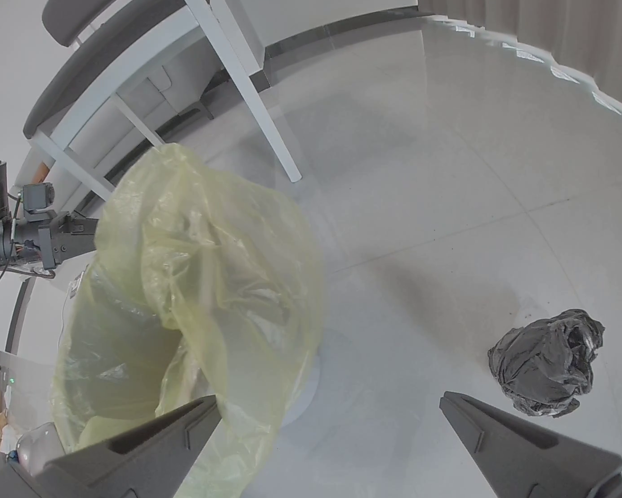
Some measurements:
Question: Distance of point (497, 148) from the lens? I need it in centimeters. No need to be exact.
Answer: 38 centimeters

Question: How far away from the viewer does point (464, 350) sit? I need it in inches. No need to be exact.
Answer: 9 inches

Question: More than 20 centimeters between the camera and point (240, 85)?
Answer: yes

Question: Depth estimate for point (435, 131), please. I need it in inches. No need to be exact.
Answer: 18 inches

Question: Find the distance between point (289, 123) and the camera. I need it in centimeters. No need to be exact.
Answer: 70 centimeters

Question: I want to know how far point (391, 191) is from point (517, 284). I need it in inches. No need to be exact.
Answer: 10 inches

